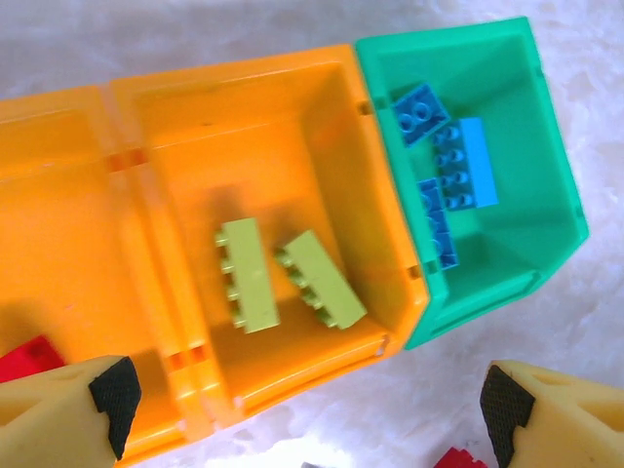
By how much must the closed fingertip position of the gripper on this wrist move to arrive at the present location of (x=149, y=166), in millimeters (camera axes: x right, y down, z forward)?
(-68, -65, 70)

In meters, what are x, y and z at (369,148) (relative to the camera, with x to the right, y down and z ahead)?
(0.032, -0.045, 0.195)

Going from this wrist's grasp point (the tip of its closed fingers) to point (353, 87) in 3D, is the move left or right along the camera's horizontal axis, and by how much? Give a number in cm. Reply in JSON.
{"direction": "right", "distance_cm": 2.4}

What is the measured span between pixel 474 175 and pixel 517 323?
13.5 cm

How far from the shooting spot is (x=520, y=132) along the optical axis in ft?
0.81

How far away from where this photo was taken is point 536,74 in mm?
229

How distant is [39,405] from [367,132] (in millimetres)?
171

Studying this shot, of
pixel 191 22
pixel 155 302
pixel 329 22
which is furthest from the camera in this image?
pixel 329 22

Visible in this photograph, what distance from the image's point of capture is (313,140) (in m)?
0.25

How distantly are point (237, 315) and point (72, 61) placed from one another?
0.18 metres

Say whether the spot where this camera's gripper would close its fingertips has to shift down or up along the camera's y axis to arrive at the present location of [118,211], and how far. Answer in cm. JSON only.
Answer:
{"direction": "up", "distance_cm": 4.5}

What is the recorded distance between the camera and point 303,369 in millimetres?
214

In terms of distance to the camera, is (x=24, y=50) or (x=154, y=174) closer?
(x=154, y=174)

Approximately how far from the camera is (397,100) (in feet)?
0.88

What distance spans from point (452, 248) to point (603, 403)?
0.20 m

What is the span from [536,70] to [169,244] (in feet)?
0.77

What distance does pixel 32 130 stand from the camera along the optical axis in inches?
6.41

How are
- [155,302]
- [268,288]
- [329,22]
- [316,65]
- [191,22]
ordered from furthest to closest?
[329,22], [191,22], [268,288], [316,65], [155,302]

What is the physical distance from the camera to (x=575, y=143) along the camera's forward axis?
1.119 feet

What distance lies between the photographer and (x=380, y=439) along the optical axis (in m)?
0.27

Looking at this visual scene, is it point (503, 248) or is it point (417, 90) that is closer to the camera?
point (417, 90)

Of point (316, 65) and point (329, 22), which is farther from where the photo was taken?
point (329, 22)

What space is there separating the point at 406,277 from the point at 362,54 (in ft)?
0.38

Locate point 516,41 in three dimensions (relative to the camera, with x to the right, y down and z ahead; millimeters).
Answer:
(127, -118, 229)

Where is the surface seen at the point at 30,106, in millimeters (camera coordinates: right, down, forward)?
(-111, -53, 153)

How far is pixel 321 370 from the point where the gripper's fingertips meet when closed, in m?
0.14

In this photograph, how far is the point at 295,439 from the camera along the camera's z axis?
0.26m
